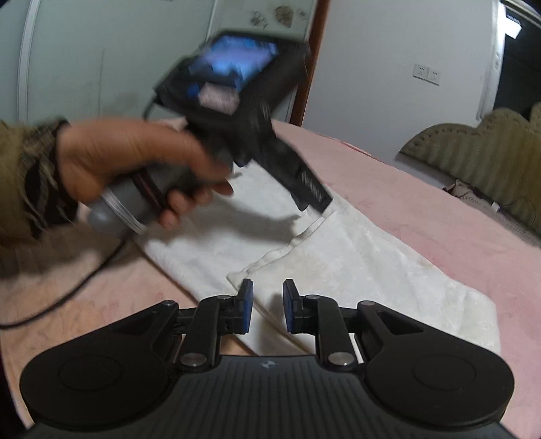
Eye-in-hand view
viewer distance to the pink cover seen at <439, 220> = 44.5 centimeters.
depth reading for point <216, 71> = 15.4 centimeters.
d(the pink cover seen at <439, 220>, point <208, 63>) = 50.5 centimeters.
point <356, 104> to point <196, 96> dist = 161.0 centimeters.
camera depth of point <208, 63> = 15.9 centimeters.
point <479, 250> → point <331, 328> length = 49.7 centimeters.
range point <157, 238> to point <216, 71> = 15.1 centimeters.
